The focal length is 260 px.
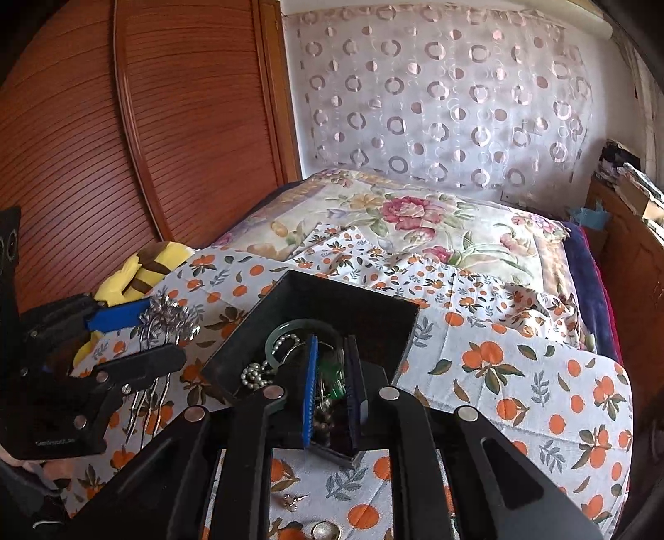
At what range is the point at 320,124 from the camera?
6.228ft

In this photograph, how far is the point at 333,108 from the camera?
1.75 metres

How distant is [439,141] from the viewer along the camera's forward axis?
5.146 feet

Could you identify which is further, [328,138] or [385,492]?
[328,138]

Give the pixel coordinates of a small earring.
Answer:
(292, 500)

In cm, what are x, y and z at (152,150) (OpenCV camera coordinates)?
(-60.1, -43.6, 62.4)

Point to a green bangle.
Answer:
(285, 327)

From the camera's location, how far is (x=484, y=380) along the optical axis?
187 mm

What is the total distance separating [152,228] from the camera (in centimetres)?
75.0

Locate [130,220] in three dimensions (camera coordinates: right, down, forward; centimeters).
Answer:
(-68.5, -20.4, 65.7)

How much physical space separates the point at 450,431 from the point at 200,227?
1054 millimetres

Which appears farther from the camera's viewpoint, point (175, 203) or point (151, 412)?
point (175, 203)

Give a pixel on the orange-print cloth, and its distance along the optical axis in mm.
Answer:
[518, 374], 182 mm

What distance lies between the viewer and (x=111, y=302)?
401 millimetres

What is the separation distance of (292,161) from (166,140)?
1571mm

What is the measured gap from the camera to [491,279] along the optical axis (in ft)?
2.15

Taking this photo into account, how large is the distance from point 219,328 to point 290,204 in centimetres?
85.2

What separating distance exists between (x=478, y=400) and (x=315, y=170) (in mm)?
2343

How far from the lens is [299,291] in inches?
9.68

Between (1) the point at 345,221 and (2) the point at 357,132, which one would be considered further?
(2) the point at 357,132
